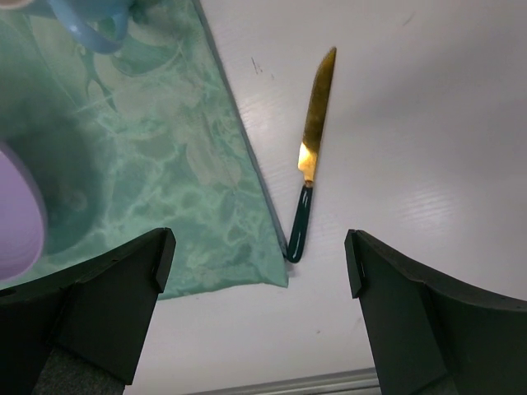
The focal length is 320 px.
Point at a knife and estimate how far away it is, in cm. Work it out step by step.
Position in the image: (310, 147)
Edge pixels: (291, 261), (325, 56)
Span in the image = √((325 - 291)² + (261 - 56)²) = 208 px
True span ≈ 19.1 cm
Distance = focal length · true span / span in the image = 320 · 19.1 / 208 = 29.4 cm
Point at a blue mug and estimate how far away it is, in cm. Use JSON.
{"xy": [74, 14], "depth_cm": 19.6}
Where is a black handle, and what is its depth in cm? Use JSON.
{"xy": [297, 240], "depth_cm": 31.5}
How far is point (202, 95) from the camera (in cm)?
28.9
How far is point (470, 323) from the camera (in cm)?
6.0
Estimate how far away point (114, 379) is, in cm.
10.1
